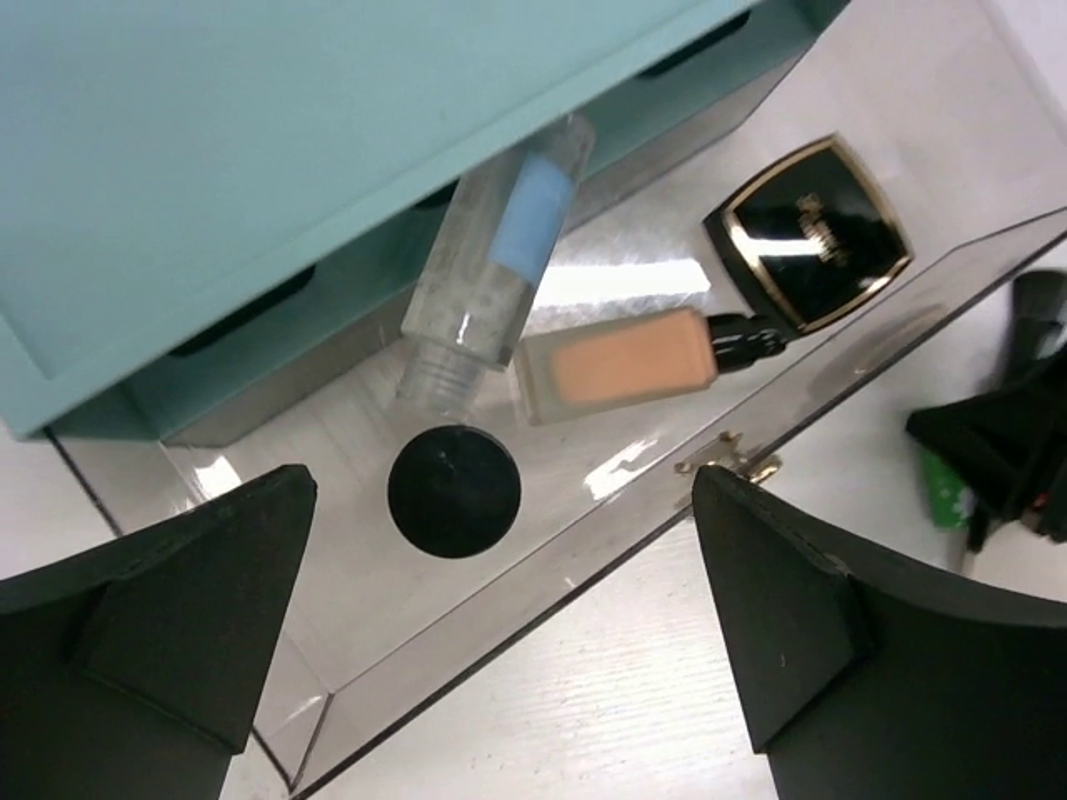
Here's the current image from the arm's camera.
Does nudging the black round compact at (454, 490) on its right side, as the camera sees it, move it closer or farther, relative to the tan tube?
farther
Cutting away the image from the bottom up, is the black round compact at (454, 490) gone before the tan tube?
yes
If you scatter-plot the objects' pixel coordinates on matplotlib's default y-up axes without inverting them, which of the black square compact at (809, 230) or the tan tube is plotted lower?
the black square compact
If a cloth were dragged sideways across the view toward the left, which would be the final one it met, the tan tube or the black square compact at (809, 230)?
the tan tube
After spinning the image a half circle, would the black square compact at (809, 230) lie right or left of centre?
left
